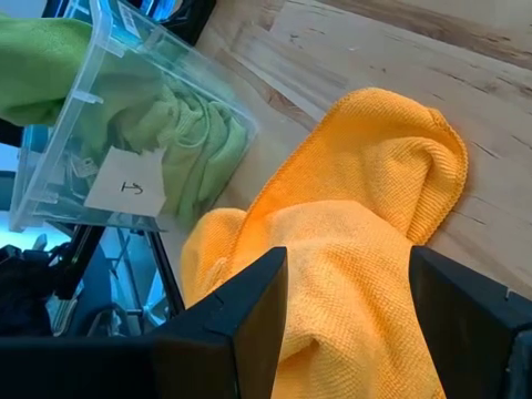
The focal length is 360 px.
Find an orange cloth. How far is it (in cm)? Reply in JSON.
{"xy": [355, 201], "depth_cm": 23.7}
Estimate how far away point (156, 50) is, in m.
0.31
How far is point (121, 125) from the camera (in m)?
0.30
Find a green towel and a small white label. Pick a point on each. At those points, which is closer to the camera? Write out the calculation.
Green towel: at (20, 53), depth ≈ 28.5 cm
Small white label: at (126, 192), depth ≈ 33.2 cm
Compare the depths: 28.5 < 33.2
Closer: green towel
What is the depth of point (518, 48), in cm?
19.3
